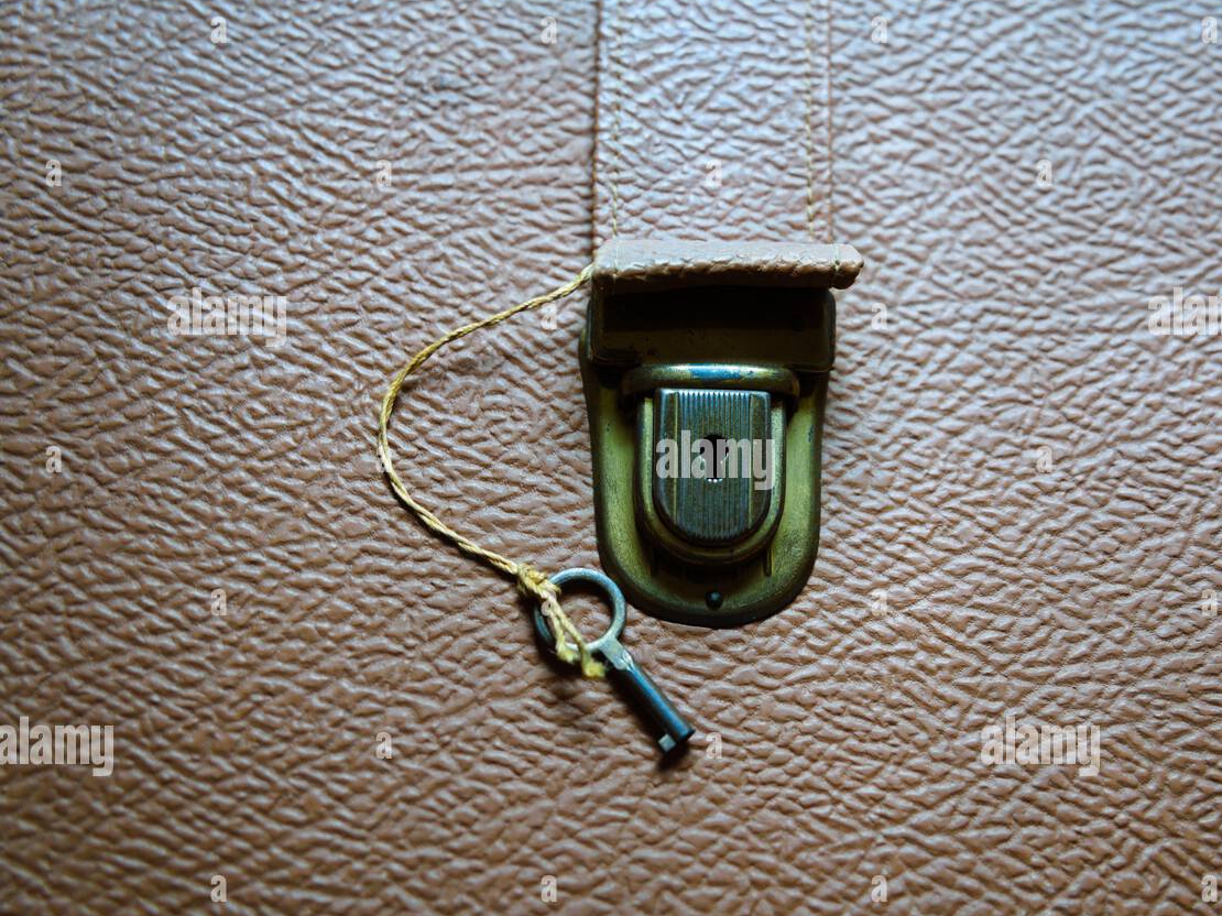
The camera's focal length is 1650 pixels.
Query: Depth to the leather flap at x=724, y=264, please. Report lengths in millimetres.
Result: 205 millimetres
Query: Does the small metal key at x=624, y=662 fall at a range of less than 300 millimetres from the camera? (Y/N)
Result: Y
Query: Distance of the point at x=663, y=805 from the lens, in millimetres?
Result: 206 millimetres
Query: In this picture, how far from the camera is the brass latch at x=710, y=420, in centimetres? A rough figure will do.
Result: 21 centimetres
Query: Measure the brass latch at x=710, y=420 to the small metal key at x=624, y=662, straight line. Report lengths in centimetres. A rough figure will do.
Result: 3 centimetres
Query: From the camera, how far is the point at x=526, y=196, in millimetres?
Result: 225 millimetres
